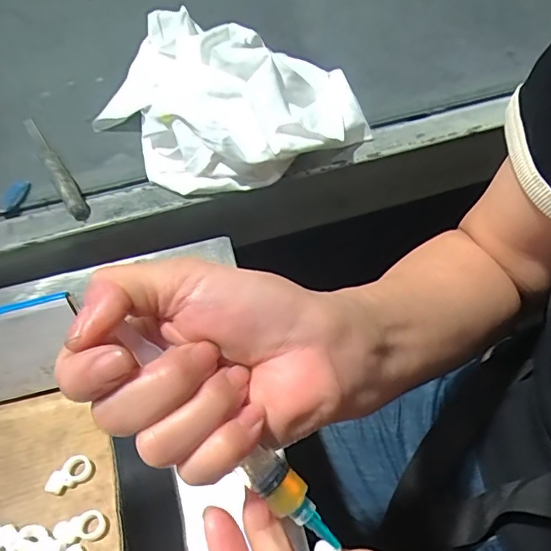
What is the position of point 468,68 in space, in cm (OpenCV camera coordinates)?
(23.1, -24.8, 60.0)

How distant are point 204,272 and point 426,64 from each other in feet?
1.761

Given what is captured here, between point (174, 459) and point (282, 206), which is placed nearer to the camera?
point (174, 459)

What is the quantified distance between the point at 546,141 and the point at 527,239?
0.064m

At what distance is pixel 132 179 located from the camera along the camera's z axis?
20.57 inches

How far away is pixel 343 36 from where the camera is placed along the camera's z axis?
64.4 cm

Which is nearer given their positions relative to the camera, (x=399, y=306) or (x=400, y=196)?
(x=399, y=306)

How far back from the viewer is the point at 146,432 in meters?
0.177

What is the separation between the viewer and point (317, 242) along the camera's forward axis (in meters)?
0.550

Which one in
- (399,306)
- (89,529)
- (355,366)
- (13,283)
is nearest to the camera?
(355,366)

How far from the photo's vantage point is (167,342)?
20.3 cm

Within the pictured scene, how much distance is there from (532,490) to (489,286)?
5.23 inches

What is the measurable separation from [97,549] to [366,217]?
40.2 centimetres

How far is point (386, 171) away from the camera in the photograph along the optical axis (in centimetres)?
51.6

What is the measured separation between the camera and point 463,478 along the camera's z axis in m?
0.381

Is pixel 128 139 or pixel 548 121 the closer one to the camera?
pixel 548 121

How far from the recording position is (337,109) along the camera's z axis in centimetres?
53.7

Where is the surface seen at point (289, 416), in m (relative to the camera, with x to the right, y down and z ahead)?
(0.005, 0.055, 0.193)

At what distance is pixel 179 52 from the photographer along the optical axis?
1.884ft

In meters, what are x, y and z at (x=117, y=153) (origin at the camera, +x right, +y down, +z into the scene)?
(-0.168, -0.129, 0.551)

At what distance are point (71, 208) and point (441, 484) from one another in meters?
0.407

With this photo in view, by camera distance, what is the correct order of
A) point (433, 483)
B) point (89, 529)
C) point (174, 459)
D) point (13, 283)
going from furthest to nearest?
point (13, 283) > point (433, 483) > point (89, 529) > point (174, 459)

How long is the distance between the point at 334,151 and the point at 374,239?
0.384 ft
